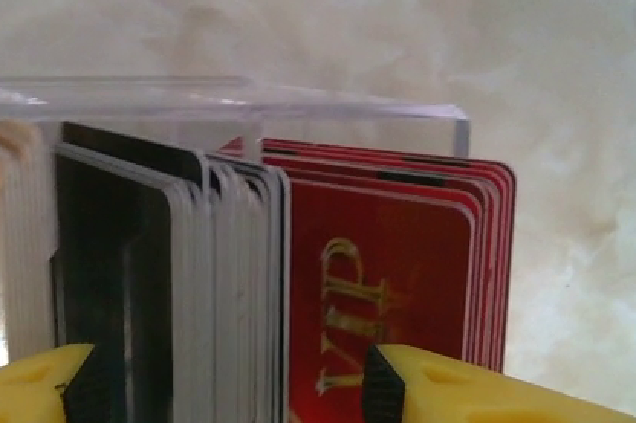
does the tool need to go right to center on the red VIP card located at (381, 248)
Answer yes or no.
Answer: Yes.
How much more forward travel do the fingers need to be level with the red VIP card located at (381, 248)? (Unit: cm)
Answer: 1.1 cm or so.
